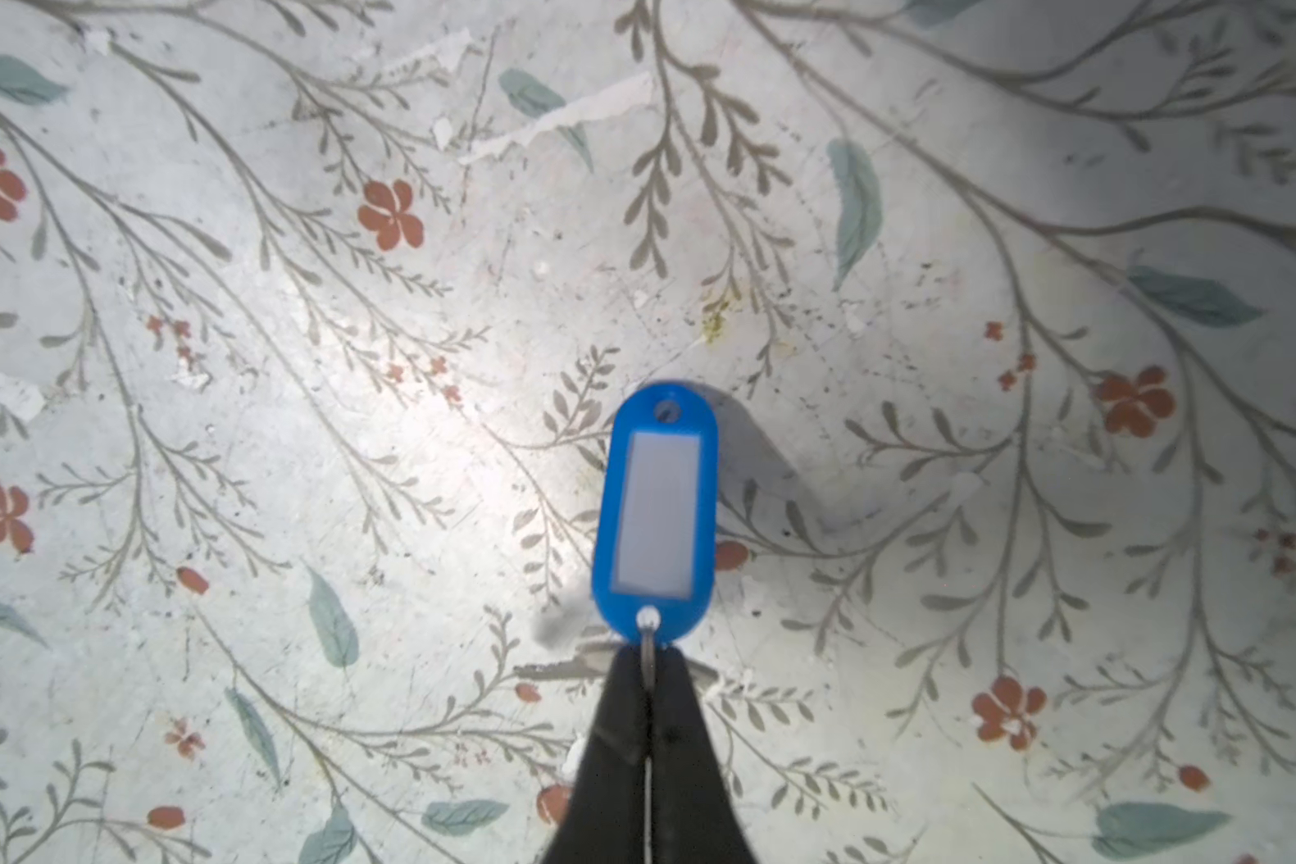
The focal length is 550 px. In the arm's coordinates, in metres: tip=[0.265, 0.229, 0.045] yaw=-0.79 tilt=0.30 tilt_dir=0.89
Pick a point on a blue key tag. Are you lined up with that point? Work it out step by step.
Blue key tag: at (656, 515)
Going straight down, the gripper lands at: (650, 564)
Gap right in the picture ≈ 0.001 m
Gap up in the picture ≈ 0.021 m
Picture right, in the arm's axes = (cos(yaw), sin(yaw)) = (cos(-0.79), sin(-0.79)) = (0.704, -0.710)
Picture up, in the arm's axes = (-sin(yaw), cos(yaw)) = (0.710, 0.704)
Move = gap right * picture right + gap up * picture up = 0.001 * (0.704, -0.710) + 0.021 * (0.710, 0.704) = (0.016, 0.014) m
Target = tip + move = (0.265, 0.229) + (0.016, 0.014) = (0.281, 0.243) m
Length of the move = sqrt(0.016^2 + 0.014^2) = 0.021 m
Lined up (within 0.02 m)? 0.021 >= 0.02, so no
